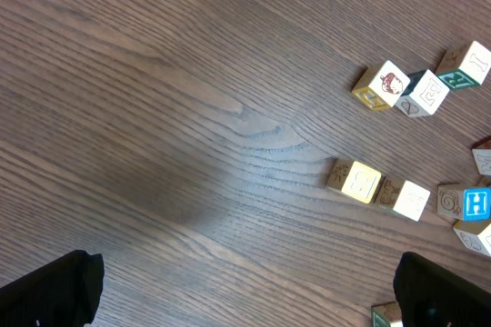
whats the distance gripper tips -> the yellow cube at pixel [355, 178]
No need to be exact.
About 20 centimetres.

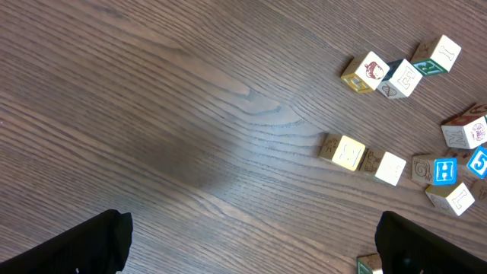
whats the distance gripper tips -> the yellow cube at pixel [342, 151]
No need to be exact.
About 20 centimetres.

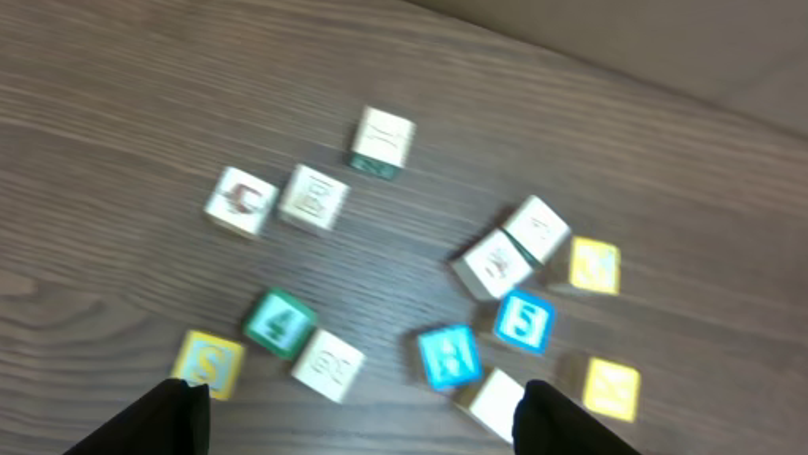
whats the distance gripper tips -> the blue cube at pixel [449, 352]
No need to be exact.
About 21 centimetres.

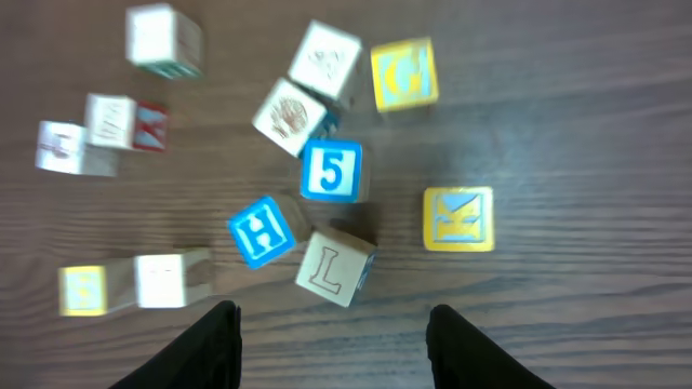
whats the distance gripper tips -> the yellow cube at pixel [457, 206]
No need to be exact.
About 9 centimetres.

